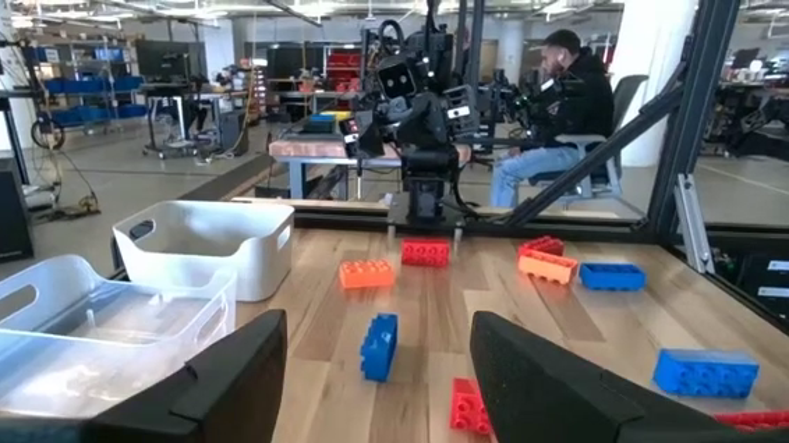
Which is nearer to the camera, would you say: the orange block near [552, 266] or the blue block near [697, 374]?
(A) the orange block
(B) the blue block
B
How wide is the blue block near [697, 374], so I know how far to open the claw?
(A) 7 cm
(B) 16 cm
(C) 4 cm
C
